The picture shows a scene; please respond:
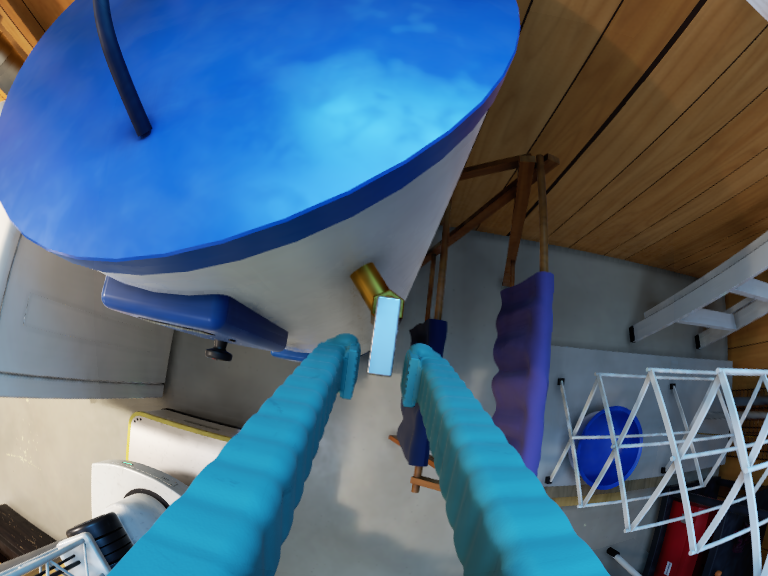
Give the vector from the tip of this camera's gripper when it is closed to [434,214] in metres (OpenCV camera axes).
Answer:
(0.055, -0.142, 0.080)

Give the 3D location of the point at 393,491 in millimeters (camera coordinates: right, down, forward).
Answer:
(36, 772, 1257)

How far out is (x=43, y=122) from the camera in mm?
203

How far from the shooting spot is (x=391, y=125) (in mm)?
202

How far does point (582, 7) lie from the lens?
47.1 cm

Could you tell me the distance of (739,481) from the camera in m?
0.402

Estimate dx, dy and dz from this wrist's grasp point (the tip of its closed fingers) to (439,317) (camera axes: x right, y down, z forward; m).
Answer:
(0.115, -0.006, 0.449)

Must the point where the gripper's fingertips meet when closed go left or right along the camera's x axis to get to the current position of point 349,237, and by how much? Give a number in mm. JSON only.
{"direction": "left", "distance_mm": 22}

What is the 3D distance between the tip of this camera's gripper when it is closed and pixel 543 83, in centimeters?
75.0

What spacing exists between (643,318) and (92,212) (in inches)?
75.72

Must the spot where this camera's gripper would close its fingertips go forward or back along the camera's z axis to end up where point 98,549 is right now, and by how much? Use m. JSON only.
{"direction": "forward", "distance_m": 0.167}

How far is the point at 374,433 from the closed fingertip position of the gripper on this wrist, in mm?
1123

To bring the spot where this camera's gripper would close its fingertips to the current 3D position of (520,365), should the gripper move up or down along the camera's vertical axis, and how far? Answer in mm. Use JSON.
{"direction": "down", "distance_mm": 74}

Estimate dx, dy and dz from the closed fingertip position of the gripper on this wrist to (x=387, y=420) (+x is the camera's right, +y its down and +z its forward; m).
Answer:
(0.016, 0.430, 1.030)

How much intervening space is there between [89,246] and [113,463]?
998mm

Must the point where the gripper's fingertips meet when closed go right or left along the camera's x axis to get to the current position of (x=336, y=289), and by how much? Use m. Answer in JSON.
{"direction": "left", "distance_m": 0.045}

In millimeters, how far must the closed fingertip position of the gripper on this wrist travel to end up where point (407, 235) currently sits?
129

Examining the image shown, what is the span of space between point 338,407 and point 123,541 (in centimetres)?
89.8

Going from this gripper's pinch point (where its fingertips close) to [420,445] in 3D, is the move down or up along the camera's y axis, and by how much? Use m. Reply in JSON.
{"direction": "down", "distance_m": 0.240}

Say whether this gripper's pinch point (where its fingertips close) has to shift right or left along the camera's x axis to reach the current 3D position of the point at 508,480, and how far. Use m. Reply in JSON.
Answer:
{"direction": "right", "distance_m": 0.040}
